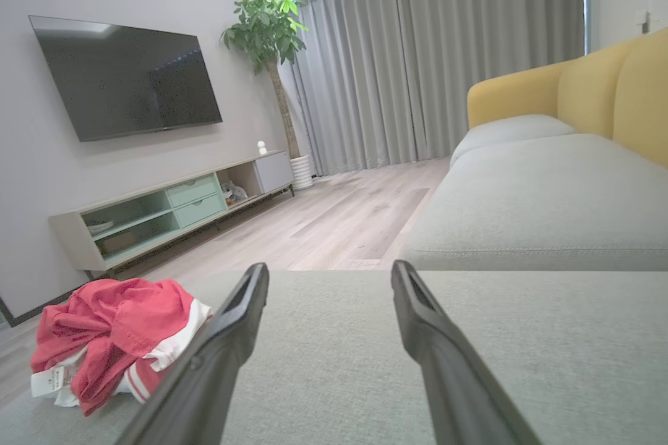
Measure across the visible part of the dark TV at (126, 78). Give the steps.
Real size: about 72.8 cm
Opposite edges: (119, 26), (135, 133)
Apparent size = sqrt((135 - 119)^2 + (133 - 26)^2) = 108 px
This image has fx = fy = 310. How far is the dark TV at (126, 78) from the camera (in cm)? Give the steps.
Depth = focal length * real size / apparent size = 310 * 72.8 / 108 = 209.0 cm
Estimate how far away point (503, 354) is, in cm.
26.3
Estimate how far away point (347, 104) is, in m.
3.624
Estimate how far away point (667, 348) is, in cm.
23.2
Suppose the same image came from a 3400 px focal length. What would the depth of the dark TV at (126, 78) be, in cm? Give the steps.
Depth = focal length * real size / apparent size = 3400 * 72.8 / 108 = 2291.9 cm
